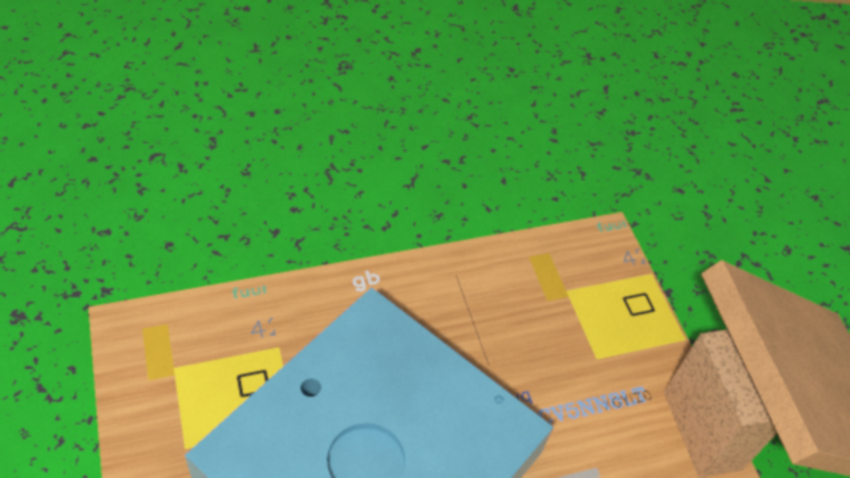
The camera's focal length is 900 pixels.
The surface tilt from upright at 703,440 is 0 deg.
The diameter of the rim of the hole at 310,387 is 1.4 cm.
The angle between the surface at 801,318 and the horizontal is 36 deg.
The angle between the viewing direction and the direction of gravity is 37 deg.
